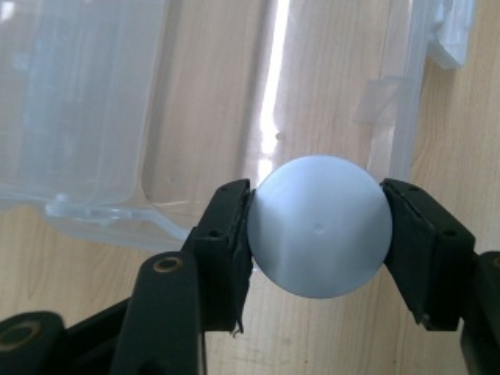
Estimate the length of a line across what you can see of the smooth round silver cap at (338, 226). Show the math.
Real size ~ 3.5 cm
Endpoints: (247, 226), (391, 226)
Size in pixels = 391 - 247 = 144 px
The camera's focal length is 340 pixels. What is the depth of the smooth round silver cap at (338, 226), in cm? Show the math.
Distance from the camera = focal length * real size / size in pixels = 340 * 3.5 / 144 = 8.3 cm
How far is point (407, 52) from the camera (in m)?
0.157
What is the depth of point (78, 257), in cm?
27.7
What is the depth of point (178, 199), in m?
0.269
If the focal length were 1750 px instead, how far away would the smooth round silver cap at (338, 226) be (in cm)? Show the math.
Distance from the camera = focal length * real size / size in pixels = 1750 * 3.5 / 144 = 42.5 cm
